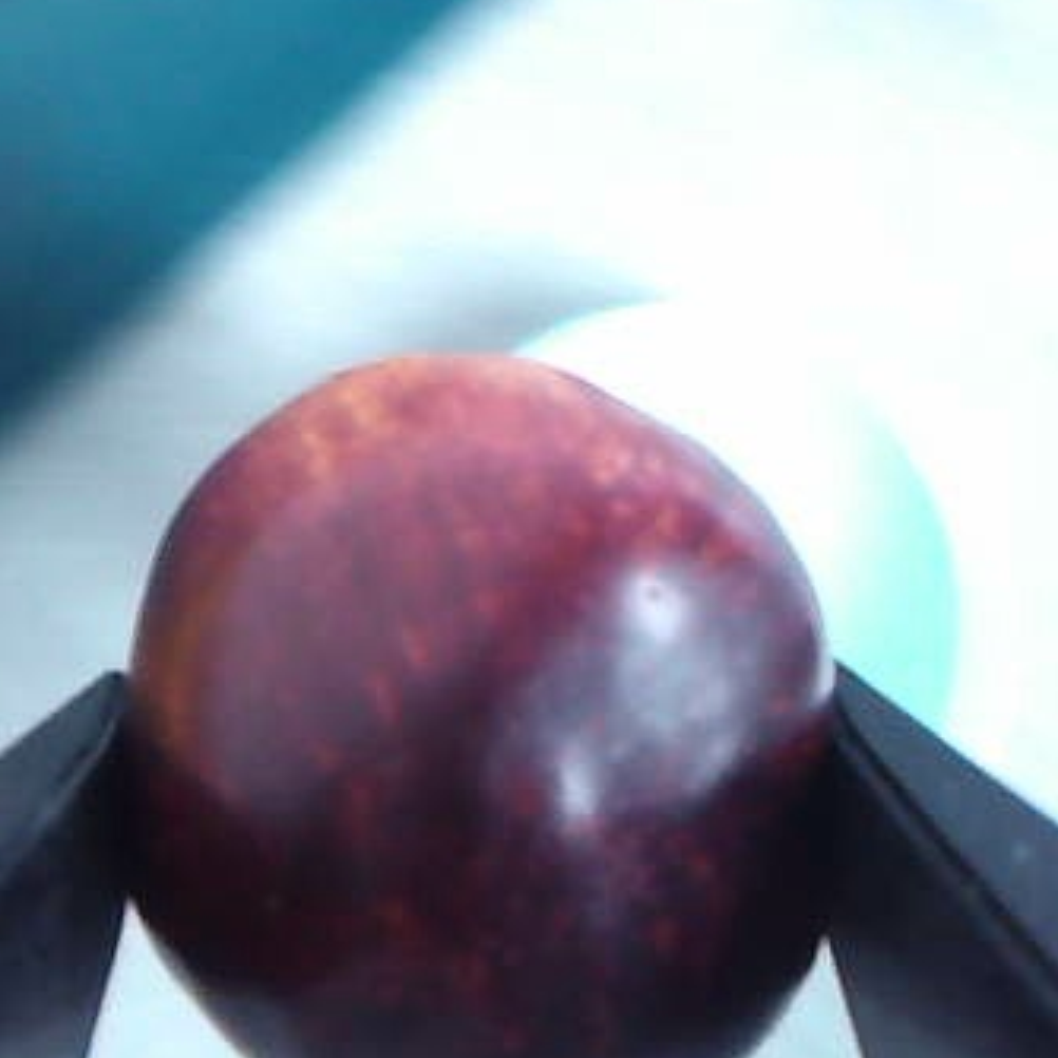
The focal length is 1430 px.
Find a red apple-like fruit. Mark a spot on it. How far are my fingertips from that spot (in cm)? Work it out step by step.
Where the fingertips would meet: at (488, 705), depth ≈ 12.3 cm
Red apple-like fruit: at (486, 673), depth ≈ 9.2 cm
Forward = object depth - fingertip depth = 9.2 - 12.3 = -3.1 cm
Right of the fingertips ≈ 0.0 cm
Down from the fingertips ≈ -1.0 cm
Distance = √(forward² + right² + down²) = √((-3.1)² + 0.0² + (-1.0)²) = 3.3 cm
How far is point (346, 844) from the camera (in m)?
0.092
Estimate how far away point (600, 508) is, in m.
0.098
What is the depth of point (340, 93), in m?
0.355
